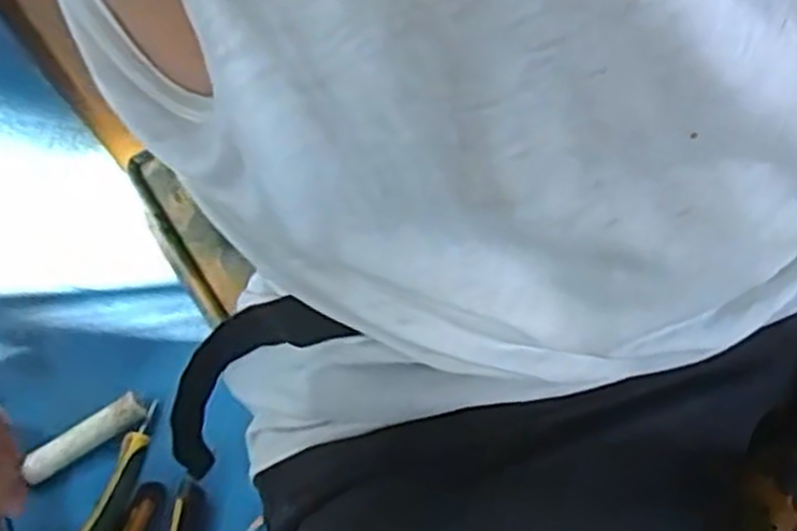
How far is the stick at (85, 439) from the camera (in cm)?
65.0
